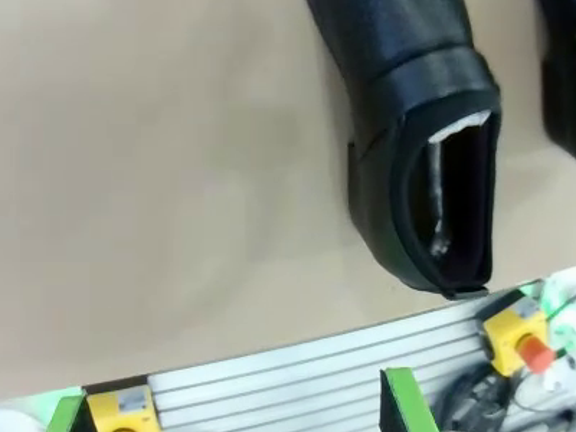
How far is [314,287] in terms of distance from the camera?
1.206ft

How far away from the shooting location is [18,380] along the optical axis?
33.1 centimetres

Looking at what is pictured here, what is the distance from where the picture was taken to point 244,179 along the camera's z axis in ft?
1.040

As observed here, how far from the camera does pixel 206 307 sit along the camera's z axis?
34.9 centimetres

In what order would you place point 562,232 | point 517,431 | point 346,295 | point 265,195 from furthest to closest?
1. point 517,431
2. point 562,232
3. point 346,295
4. point 265,195

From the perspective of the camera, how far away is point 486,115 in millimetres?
237

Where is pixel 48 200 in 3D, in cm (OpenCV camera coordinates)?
(-14.1, -1.0, 28.6)

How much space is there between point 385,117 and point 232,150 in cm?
10.3

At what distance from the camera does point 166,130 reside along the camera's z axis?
29.0 centimetres

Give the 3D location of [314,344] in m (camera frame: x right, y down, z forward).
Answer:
(0.032, 0.144, 0.576)

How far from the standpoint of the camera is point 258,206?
1.078 ft

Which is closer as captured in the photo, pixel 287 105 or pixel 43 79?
pixel 43 79

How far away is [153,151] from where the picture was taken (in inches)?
11.54

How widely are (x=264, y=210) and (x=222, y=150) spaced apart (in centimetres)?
5.0

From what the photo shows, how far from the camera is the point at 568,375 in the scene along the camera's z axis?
682mm

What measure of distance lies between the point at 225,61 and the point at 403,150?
0.113 meters

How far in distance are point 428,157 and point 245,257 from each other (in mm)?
139

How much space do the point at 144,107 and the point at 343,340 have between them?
15.46 inches

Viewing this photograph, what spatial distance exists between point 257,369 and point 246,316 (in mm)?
230

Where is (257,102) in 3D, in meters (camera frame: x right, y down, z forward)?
(-0.017, -0.066, 0.300)

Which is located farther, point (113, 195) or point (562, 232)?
point (562, 232)

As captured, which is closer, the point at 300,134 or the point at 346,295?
the point at 300,134

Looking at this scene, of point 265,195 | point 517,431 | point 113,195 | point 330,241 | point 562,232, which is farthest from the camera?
point 517,431
